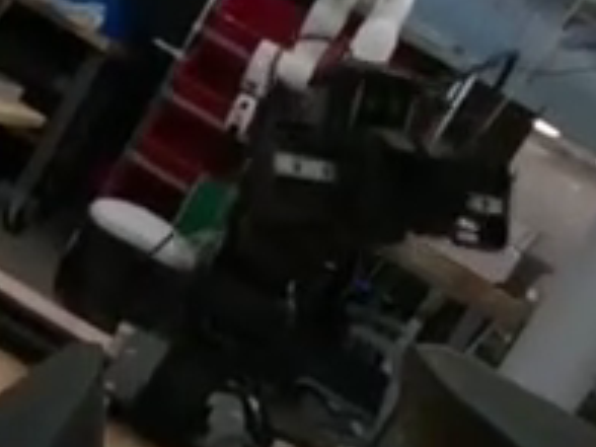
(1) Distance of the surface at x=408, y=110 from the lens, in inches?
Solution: 25.1 in
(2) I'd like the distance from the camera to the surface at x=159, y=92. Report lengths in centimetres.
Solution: 452.5 cm
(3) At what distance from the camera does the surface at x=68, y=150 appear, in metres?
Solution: 4.517 m
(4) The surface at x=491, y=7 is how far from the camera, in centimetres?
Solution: 510.4 cm
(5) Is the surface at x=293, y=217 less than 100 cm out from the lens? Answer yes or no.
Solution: yes
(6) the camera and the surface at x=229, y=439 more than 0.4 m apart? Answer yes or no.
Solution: yes
